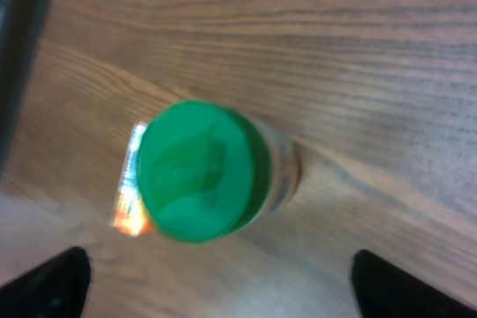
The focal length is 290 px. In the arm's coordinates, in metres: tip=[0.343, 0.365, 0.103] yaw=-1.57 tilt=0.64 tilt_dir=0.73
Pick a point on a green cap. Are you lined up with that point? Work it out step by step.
Green cap: at (204, 155)
Going straight down, the gripper lands at: (295, 216)
Gap right in the image ≈ -0.021 m
Gap up in the image ≈ 0.037 m
Image right, in the arm's axes = (cos(yaw), sin(yaw)) = (cos(-1.57), sin(-1.57)) = (0.001, -1.000)
Image up, in the arm's axes = (-sin(yaw), cos(yaw)) = (1.000, 0.001)
Move = gap right × image right + gap up × image up = -0.021 × (0.001, -1.000) + 0.037 × (1.000, 0.001) = (0.037, 0.021) m
Target = tip + move = (0.343, 0.365) + (0.037, 0.021) = (0.380, 0.386) m
Distance to move = √(0.037² + 0.021²) = 0.043 m
Lined up (within 0.02 m)? 0.043 ≥ 0.02, so no
